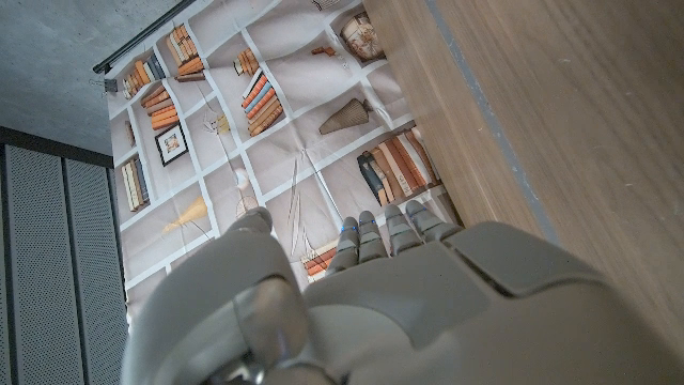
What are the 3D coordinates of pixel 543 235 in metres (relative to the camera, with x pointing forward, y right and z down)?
(0.247, 0.214, 0.035)

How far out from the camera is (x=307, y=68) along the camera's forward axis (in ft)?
2.055

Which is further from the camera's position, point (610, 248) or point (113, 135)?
point (113, 135)

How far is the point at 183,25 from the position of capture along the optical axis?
0.801 m

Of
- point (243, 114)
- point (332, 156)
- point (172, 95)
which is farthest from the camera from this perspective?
point (172, 95)

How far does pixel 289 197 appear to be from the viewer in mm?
570

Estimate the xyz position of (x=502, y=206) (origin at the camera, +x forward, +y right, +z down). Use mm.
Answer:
(302, 211, 9)

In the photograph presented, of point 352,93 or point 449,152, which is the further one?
point 352,93

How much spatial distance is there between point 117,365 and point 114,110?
0.986m

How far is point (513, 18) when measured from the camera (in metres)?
0.186

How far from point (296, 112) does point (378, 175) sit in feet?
0.880

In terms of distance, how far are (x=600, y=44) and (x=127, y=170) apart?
99.1 centimetres

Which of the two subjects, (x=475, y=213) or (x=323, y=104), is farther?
(x=323, y=104)

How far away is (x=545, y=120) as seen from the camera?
191 millimetres

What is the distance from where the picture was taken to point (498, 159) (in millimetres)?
276

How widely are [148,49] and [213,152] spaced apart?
0.502 metres

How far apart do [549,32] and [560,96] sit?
0.134 feet

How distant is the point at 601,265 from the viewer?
0.190 m

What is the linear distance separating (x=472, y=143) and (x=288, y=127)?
43.6cm

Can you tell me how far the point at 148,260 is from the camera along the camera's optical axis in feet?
2.117

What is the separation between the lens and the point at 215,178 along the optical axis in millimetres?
639

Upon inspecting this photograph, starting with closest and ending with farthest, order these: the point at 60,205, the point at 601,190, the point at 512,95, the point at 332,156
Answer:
the point at 601,190, the point at 512,95, the point at 332,156, the point at 60,205

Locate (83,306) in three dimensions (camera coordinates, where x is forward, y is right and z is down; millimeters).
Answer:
(1025, -1089, 425)
